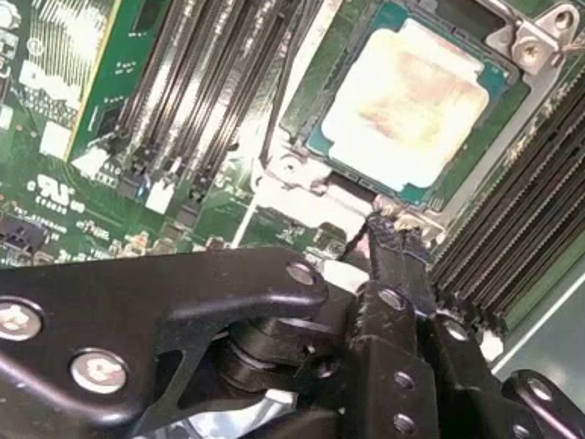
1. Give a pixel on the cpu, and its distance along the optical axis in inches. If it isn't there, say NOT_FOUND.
(402, 93), 7.4 inches
